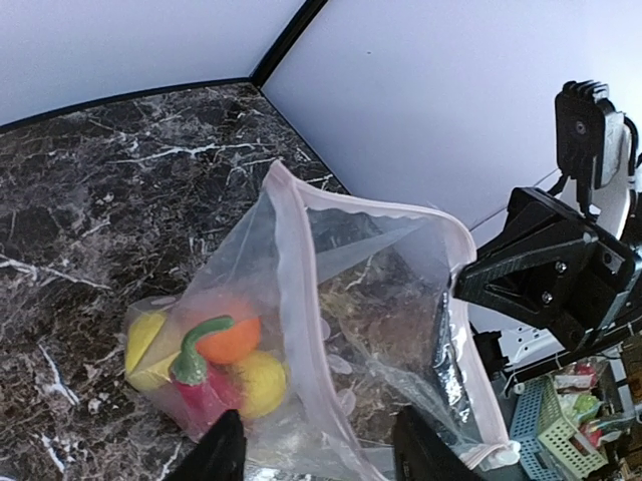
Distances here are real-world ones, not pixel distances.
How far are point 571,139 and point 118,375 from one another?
422mm

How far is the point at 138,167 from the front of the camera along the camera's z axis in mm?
443

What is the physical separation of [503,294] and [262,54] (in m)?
0.762

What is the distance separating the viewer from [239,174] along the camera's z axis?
0.560 metres

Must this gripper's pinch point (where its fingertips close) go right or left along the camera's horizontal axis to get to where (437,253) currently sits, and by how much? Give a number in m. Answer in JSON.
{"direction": "right", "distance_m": 0.061}

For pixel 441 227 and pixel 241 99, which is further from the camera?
pixel 241 99

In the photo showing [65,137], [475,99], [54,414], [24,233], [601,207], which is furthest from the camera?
[475,99]

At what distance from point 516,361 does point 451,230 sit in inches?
18.14

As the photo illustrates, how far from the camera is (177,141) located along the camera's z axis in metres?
0.510

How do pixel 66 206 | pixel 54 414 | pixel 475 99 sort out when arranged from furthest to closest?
pixel 475 99 → pixel 66 206 → pixel 54 414

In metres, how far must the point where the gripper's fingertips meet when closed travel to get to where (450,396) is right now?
0.117

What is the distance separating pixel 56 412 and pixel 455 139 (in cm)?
76.1

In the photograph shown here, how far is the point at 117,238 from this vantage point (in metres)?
0.376

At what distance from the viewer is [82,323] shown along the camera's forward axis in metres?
0.303

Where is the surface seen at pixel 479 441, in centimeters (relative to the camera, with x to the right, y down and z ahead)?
(9.5, 11.3, 15.7)

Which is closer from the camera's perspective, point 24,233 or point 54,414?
point 54,414

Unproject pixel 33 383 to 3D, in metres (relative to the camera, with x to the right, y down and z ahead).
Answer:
(-0.272, 0.138, 0.239)

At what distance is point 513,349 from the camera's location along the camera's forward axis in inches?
18.73

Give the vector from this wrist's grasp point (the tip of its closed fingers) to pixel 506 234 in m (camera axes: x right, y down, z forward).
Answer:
(0.104, -0.058, 0.076)

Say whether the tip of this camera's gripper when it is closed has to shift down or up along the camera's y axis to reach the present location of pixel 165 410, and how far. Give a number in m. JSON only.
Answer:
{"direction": "down", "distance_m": 0.118}

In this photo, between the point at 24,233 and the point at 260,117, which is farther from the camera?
the point at 260,117

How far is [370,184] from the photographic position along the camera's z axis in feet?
2.533

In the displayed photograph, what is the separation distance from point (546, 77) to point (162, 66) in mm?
707

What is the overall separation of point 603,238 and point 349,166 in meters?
0.660

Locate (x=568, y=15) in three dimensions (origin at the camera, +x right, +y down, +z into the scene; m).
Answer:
(0.466, -0.413, 0.408)

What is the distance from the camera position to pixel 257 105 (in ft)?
2.290

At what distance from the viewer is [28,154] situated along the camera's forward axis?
335 millimetres
